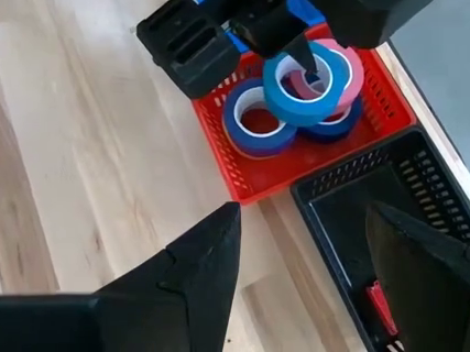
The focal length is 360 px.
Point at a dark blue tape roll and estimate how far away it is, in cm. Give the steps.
Pixel: (330, 131)
Opposite edges: (311, 139), (362, 111)
Size in the image = sqrt((362 - 311)**2 + (139 - 111)**2) = 58 px
True size ~ 5.1 cm
Distance from the camera = focal length * true size / size in the image = 360 * 5.1 / 58 = 31.7 cm
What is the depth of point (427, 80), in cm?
129.0
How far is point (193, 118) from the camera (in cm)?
33.6
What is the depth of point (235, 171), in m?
0.30
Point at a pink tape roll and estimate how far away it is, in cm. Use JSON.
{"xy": [306, 92], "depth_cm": 28.0}
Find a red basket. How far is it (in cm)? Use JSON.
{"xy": [258, 177], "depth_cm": 31.7}
